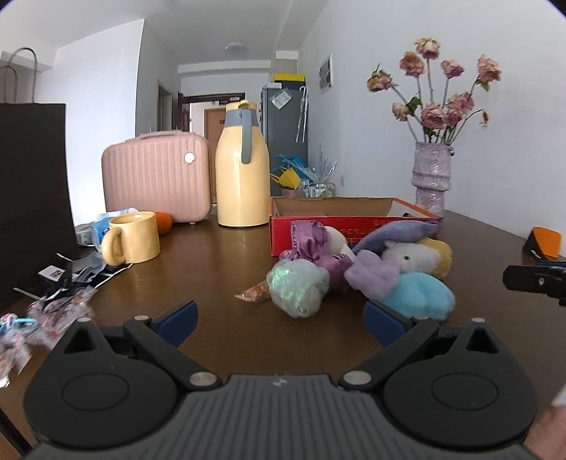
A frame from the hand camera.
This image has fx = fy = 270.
camera range to the spot at pixel (223, 64) (metres) = 3.91
the spot at pixel (328, 155) depth (from camera) (metres) = 2.45
the spot at pixel (453, 247) → the spot at pixel (328, 155) length (metres) = 2.11
the spot at pixel (380, 157) distance from viewpoint (metres) = 1.48
more distant of the spot at pixel (453, 247) / the spot at pixel (329, 292) = spot at pixel (453, 247)
the spot at pixel (276, 56) depth estimate (metres) = 3.35
